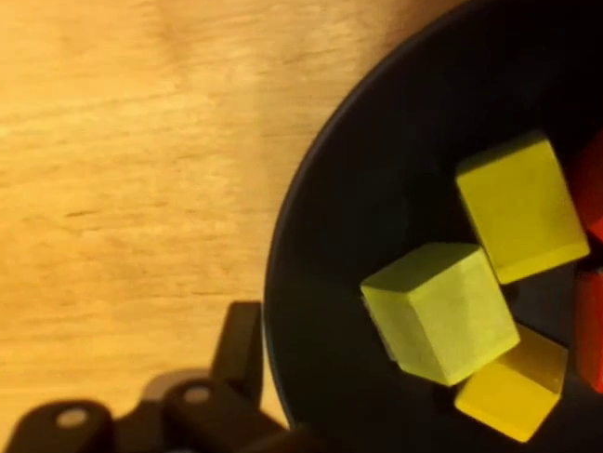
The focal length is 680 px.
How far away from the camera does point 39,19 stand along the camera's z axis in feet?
0.758

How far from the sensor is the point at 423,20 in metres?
0.207

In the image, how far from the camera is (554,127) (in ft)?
0.662

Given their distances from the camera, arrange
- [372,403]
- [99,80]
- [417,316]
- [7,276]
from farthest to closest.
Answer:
[7,276], [99,80], [372,403], [417,316]

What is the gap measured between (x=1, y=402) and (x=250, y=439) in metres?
0.227

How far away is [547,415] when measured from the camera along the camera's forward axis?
224 mm

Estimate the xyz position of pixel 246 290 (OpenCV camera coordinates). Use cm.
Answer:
(-2.0, 2.3, 24.6)

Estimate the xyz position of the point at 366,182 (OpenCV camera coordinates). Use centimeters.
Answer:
(1.9, -1.2, 19.4)

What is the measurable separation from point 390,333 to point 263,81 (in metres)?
0.090

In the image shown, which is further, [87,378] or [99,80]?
[87,378]

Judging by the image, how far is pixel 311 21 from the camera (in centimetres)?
21.3

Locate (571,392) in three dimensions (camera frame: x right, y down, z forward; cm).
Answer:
(9.1, 5.6, 22.3)

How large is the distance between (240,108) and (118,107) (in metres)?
0.042

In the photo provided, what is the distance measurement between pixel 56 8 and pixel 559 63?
15.8 cm

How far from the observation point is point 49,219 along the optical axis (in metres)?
0.254

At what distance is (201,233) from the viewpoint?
0.243 m

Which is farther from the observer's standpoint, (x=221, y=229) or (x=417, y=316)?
(x=221, y=229)

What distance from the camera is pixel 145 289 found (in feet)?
0.836

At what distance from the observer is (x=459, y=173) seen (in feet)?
0.637

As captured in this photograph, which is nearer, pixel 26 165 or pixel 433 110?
pixel 433 110

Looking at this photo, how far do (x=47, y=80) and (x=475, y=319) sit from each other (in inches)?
6.34

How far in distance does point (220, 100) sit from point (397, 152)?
0.065 m

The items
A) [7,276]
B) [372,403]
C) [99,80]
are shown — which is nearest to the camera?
[372,403]
